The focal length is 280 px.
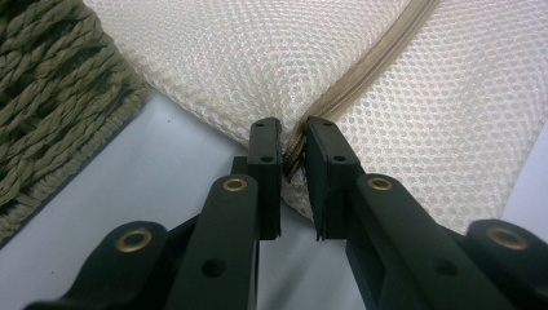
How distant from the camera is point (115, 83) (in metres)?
0.10

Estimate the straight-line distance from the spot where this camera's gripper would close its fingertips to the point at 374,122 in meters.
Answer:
0.04

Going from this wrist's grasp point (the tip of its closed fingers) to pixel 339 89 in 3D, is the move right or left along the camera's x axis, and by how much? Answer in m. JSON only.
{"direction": "right", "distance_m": 0.021}

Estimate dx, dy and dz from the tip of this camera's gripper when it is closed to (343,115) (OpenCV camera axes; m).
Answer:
(0.022, -0.011, 0.001)

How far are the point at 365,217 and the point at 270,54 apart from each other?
0.08 metres

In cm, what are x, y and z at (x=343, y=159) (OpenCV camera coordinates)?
(1.9, 0.1, 7.9)

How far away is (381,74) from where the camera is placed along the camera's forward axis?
0.12m

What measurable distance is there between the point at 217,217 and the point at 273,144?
0.104ft

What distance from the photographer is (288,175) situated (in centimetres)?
10.1

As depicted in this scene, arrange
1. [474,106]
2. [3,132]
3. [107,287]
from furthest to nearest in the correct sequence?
1. [474,106]
2. [3,132]
3. [107,287]

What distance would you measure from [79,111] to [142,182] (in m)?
0.03

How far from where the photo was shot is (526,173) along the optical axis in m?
0.11

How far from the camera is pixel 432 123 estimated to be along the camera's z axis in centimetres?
11.0

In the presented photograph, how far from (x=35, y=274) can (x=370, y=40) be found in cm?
16.1

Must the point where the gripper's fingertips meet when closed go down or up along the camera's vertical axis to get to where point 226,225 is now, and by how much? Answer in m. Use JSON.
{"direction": "down", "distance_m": 0.020}

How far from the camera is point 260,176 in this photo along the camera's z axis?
0.08 m

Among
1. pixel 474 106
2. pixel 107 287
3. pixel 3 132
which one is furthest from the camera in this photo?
pixel 474 106

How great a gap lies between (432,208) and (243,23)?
107 mm

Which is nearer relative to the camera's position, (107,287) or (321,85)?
(107,287)

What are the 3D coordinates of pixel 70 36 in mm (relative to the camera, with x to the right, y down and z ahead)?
(-60, -35, 83)

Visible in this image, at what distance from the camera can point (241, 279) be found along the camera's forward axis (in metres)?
0.05

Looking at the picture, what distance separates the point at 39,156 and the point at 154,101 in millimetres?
47

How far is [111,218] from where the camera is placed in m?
0.11

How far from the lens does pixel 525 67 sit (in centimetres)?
11.8

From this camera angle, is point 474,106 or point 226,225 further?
point 474,106

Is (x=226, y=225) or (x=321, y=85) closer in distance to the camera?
(x=226, y=225)

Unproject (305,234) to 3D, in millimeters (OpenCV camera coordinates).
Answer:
(12, 30, 105)
